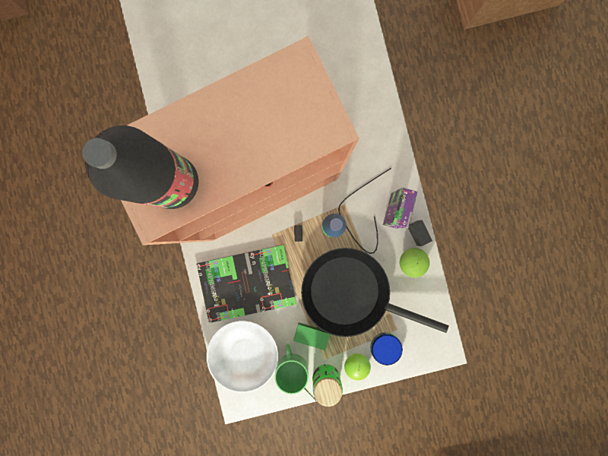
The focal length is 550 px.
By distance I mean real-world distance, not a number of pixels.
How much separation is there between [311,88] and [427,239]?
2.311ft

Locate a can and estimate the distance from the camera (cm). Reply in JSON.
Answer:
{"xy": [386, 349], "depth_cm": 149.3}

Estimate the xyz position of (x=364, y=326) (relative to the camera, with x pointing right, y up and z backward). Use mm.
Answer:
(164, -267, -1500)

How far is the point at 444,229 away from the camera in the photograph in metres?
2.468

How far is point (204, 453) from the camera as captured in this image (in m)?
2.462

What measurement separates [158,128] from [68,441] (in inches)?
82.77

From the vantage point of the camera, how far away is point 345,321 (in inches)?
60.05

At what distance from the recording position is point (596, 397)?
8.048ft

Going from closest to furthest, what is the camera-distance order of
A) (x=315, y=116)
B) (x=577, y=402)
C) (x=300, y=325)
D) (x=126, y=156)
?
(x=126, y=156), (x=315, y=116), (x=300, y=325), (x=577, y=402)

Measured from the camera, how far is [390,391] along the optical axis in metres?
2.460

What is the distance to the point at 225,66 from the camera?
1542 mm

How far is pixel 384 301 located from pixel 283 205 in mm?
379

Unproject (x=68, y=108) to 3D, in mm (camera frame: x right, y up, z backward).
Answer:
(-1060, 539, -2487)

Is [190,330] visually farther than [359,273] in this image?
Yes

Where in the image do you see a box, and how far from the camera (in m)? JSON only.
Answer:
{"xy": [400, 208], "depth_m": 1.352}

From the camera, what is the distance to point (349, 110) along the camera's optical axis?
1537 millimetres

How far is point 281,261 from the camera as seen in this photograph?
1.518m

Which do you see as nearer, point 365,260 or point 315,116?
point 315,116

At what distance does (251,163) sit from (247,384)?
2.677ft

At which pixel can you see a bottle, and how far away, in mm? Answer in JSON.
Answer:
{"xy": [139, 169], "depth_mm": 624}
